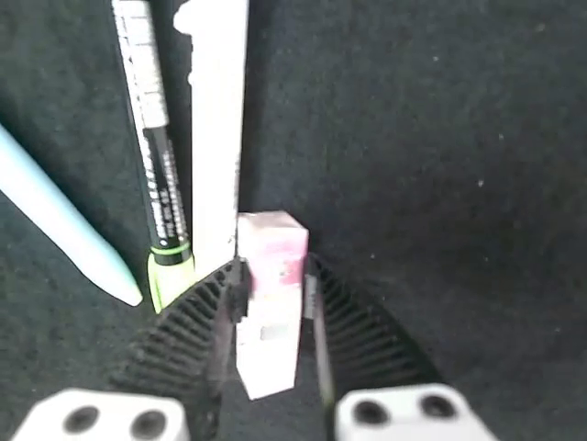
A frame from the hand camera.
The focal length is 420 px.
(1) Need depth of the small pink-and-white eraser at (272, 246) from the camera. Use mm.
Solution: 115 millimetres
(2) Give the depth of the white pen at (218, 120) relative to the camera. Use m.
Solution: 0.104 metres
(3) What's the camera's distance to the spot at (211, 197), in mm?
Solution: 115 millimetres
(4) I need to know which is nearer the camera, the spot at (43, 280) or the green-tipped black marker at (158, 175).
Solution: the green-tipped black marker at (158, 175)
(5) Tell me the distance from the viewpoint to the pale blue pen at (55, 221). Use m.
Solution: 0.117 metres
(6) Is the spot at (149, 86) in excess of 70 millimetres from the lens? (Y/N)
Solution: Y
